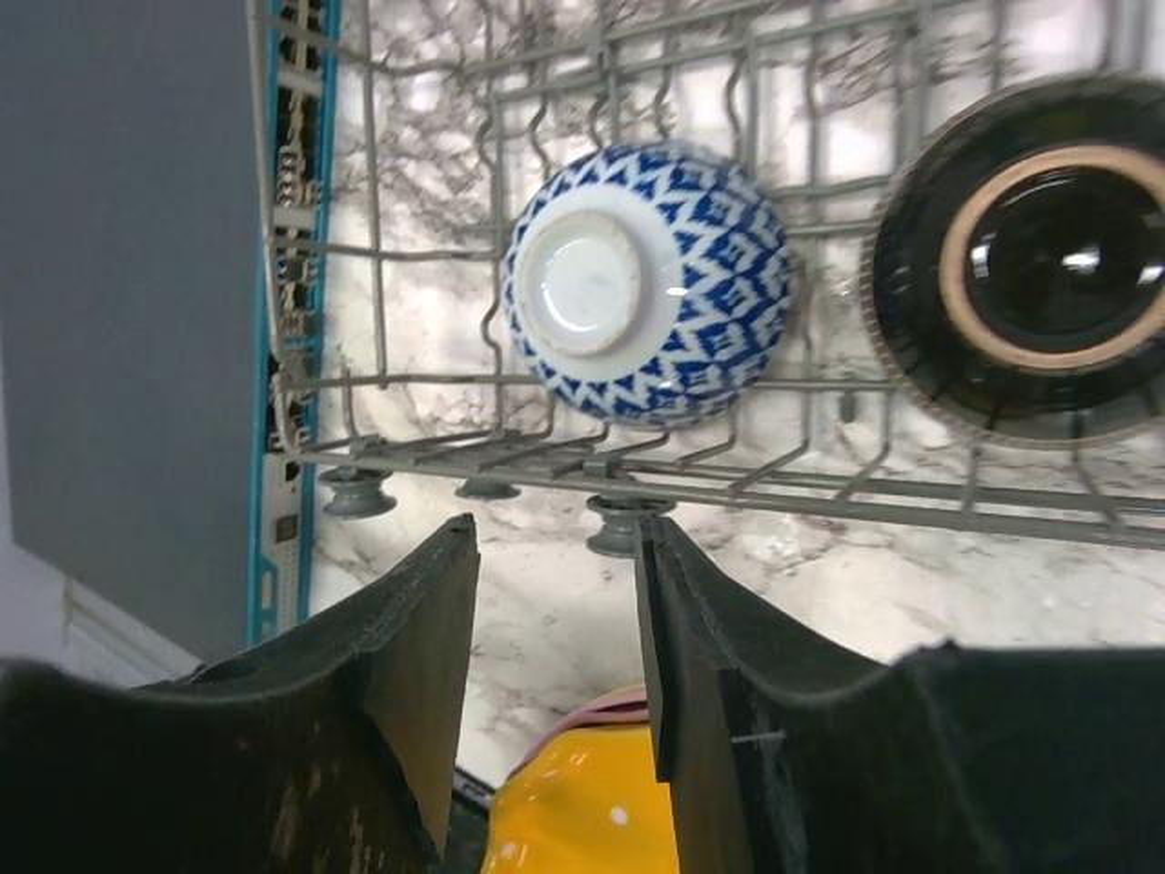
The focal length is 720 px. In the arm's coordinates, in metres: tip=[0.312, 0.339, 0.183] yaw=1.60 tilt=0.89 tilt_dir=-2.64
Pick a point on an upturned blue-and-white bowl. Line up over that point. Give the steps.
Upturned blue-and-white bowl: at (647, 283)
Spot straight below the gripper: (775, 450)
Offset right in the image ≈ -0.025 m
Offset up in the image ≈ 0.063 m
Image right, in the arm's axes = (cos(yaw), sin(yaw)) = (cos(1.60), sin(1.60)) = (-0.029, 1.000)
Image up, in the arm's axes = (-sin(yaw), cos(yaw)) = (-1.000, -0.029)
Move = offset right × image right + offset up × image up = -0.025 × (-0.029, 1.000) + 0.063 × (-1.000, -0.029) = (-0.062, -0.027) m
Goal = tip + move = (0.312, 0.339) + (-0.062, -0.027) = (0.250, 0.312) m
Distance to move = √((-0.062)² + (-0.027)²) = 0.068 m
Already lined up (within 0.02 m)? 0.068 ≥ 0.02, so no
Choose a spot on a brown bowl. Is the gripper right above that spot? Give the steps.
Brown bowl: at (1029, 255)
Spot straight below the gripper: (775, 450)
Offset right in the image ≈ 0.084 m
Offset up in the image ≈ 0.062 m
Image right, in the arm's axes = (cos(yaw), sin(yaw)) = (cos(1.60), sin(1.60)) = (-0.029, 1.000)
Image up, in the arm's axes = (-sin(yaw), cos(yaw)) = (-1.000, -0.029)
Move = offset right × image right + offset up × image up = 0.084 × (-0.029, 1.000) + 0.062 × (-1.000, -0.029) = (-0.064, 0.082) m
Goal = tip + move = (0.312, 0.339) + (-0.064, 0.082) = (0.248, 0.421) m
Distance to move = √((-0.064)² + 0.082²) = 0.104 m
Lined up (within 0.02 m)? 0.104 ≥ 0.02, so no
